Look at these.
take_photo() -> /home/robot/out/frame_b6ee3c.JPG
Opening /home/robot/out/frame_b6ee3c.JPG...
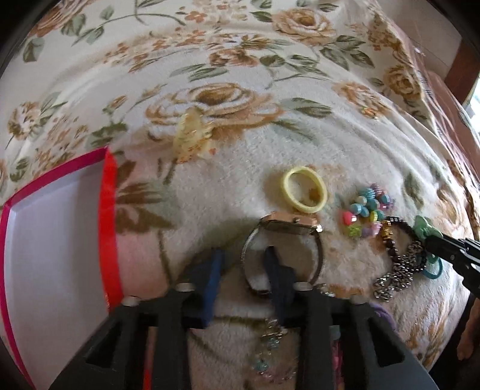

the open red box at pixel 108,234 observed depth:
9.4 centimetres
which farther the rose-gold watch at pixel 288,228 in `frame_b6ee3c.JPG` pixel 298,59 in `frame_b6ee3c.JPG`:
pixel 298,59 in `frame_b6ee3c.JPG`
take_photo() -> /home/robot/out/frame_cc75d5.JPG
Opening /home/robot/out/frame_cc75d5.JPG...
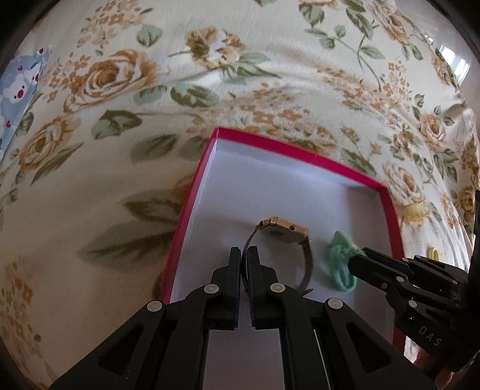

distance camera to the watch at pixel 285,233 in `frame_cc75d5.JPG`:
13.1 centimetres
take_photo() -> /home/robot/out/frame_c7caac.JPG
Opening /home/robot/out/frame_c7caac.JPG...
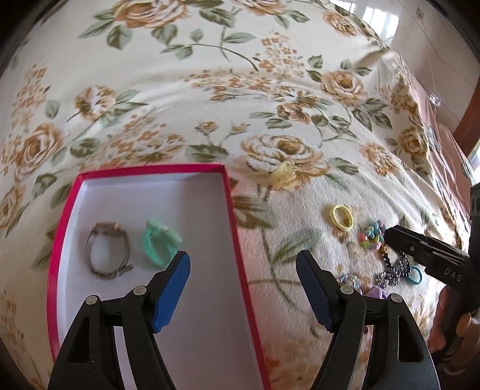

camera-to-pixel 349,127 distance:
40.2 centimetres
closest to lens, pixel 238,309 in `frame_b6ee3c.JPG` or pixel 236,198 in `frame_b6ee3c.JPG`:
pixel 238,309 in `frame_b6ee3c.JPG`
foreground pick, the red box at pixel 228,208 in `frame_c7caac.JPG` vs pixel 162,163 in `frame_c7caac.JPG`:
the red box at pixel 228,208 in `frame_c7caac.JPG`
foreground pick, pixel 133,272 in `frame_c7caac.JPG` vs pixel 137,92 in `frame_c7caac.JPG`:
pixel 133,272 in `frame_c7caac.JPG`
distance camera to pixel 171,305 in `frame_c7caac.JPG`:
7.5 centimetres
